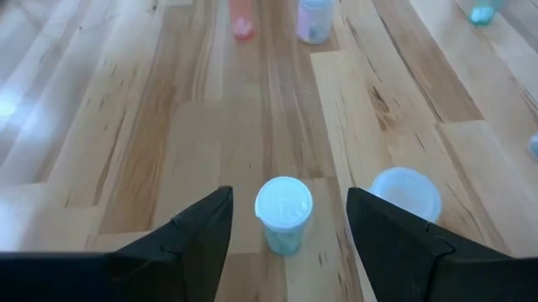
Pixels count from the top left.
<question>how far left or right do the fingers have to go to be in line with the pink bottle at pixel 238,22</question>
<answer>Around 0.045 meters left.</answer>
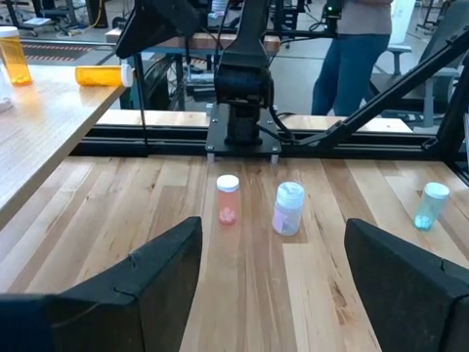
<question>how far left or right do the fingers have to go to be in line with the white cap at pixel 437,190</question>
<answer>Around 0.215 meters right.</answer>
